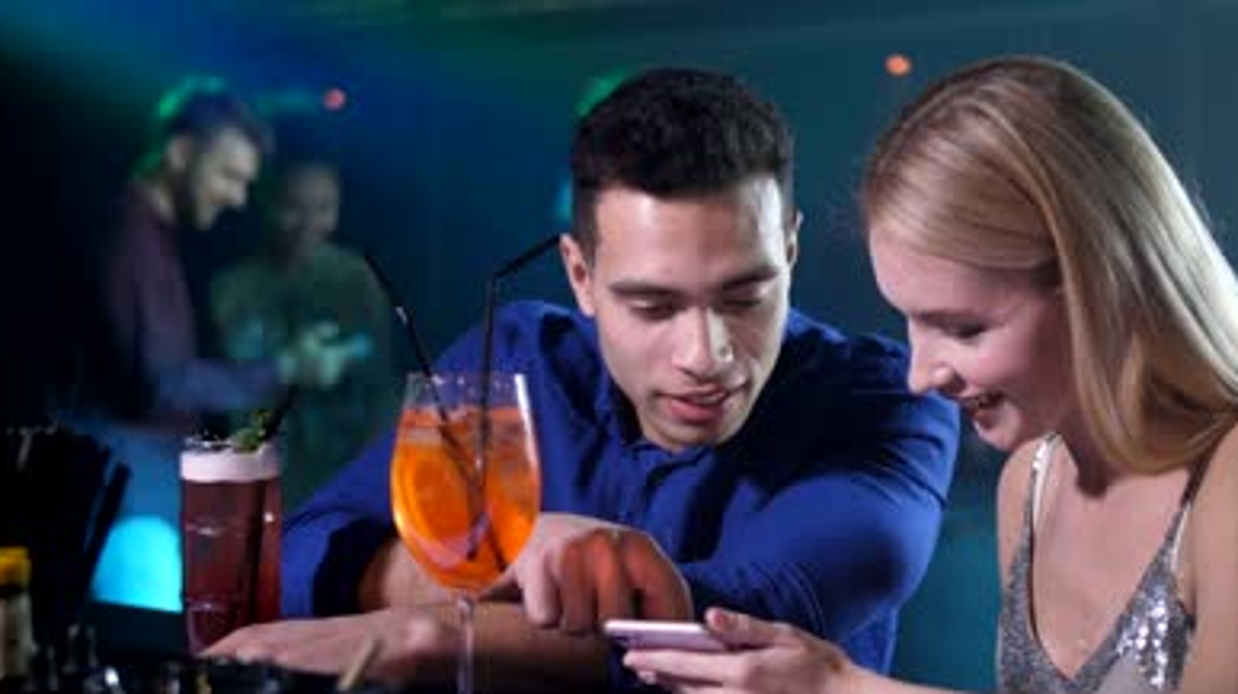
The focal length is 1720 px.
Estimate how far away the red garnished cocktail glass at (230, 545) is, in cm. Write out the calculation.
Edges: (198, 439), (198, 652)
True size ≈ 20.4 cm
Apparent size = 652 − 439 = 213 px
Distance = focal length × true size / apparent size = 1720 × 20.4 / 213 = 164.7 cm
